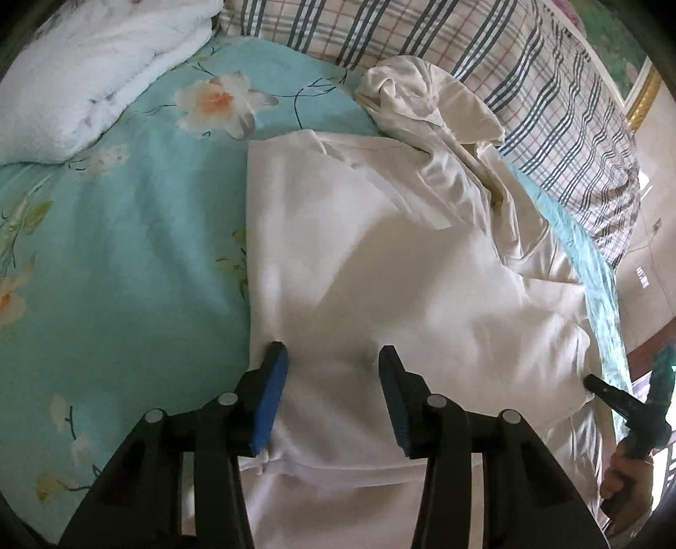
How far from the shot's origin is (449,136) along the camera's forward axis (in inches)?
11.11

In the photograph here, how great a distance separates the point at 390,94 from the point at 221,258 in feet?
0.924

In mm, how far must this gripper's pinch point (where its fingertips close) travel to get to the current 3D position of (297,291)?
36

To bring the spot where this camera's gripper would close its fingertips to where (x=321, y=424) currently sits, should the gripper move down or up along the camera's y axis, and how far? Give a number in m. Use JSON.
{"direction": "down", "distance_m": 0.031}

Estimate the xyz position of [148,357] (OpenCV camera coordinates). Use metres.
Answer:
(-0.091, 0.036, 0.102)

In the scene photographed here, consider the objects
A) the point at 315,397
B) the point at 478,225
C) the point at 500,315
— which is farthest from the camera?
the point at 478,225

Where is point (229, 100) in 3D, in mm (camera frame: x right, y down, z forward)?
(-104, -186, 202)

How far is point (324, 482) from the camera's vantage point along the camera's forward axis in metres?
0.102

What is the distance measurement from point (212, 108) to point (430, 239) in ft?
0.769

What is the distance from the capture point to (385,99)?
259 millimetres

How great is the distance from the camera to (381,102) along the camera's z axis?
0.263m

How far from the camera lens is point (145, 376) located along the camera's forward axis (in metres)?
0.098

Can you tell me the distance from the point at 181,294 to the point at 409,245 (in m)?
0.146

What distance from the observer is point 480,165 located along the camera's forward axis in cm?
29.2

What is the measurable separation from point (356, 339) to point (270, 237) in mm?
71

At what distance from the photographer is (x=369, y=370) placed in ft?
0.419

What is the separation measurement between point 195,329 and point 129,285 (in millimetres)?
47

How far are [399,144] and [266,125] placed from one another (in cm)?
12.7

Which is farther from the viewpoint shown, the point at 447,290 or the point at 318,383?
the point at 447,290

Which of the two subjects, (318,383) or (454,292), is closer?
(318,383)

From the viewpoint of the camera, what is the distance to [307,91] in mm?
248

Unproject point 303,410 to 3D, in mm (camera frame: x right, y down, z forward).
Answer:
(-13, 59, 112)

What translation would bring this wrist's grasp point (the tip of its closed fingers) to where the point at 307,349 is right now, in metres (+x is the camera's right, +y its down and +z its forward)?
(-0.012, -0.003, -0.004)

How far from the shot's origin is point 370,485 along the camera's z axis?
0.347 ft

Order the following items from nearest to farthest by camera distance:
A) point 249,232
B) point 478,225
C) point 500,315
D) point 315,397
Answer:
point 315,397
point 249,232
point 500,315
point 478,225

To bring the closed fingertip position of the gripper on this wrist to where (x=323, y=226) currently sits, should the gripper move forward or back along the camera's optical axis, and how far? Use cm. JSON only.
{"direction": "forward", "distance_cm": 2.4}

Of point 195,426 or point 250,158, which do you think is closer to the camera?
point 195,426
